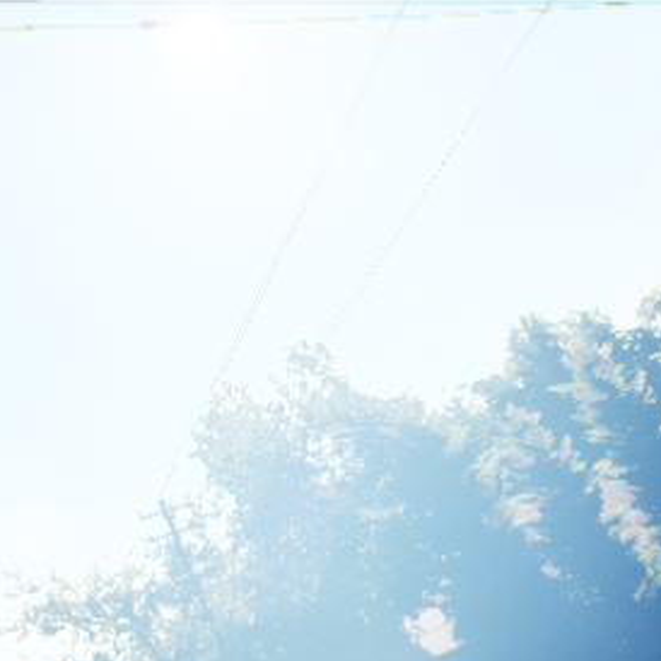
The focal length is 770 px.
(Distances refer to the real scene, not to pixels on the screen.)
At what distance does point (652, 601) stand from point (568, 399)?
58134mm

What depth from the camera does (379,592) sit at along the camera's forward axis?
82.6 feet

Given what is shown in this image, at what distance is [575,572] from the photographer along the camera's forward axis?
2339cm

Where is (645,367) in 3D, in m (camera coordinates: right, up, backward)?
(30.09, -4.67, -79.17)

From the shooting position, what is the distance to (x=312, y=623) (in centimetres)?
2314

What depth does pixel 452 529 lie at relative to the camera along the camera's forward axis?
21796mm

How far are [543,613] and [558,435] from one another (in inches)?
2170

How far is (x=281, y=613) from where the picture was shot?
83.5 feet

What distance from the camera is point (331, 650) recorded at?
2423cm

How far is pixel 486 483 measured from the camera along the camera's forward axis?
2232 cm

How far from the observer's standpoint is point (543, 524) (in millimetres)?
24135

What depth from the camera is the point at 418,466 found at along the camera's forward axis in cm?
2344

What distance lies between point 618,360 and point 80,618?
60.8m

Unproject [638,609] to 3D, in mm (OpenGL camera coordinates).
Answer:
(9062, -8545, -23155)

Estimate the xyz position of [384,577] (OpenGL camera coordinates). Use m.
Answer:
(1.65, -8.06, -23.97)
